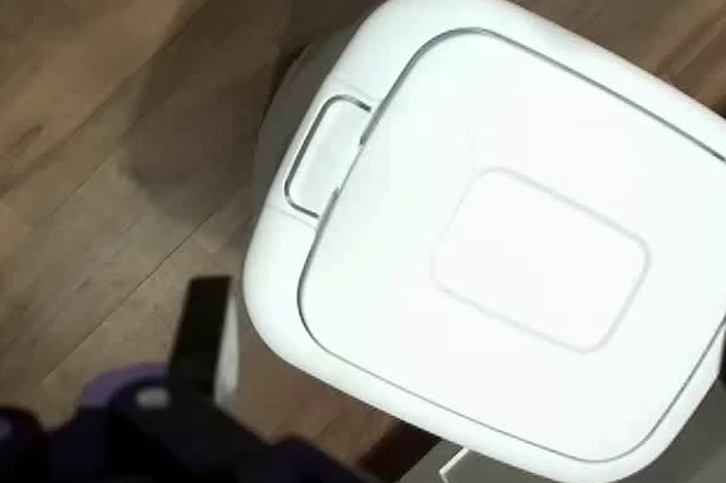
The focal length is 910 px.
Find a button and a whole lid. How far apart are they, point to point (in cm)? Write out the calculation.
Button: pixel (331, 154), depth ≈ 62.7 cm
Whole lid: pixel (548, 150), depth ≈ 65.2 cm
Offset in the image plane ≈ 15.6 cm
Depth offset = 65.2 − 62.7 = 2.5 cm
Distance = √(offset in the image plane² + depth offset²) = √(15.6² + 2.5²) = 15.8 cm
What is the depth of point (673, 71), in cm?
129.7
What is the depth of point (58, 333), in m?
1.27
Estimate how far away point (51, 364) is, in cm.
128.1
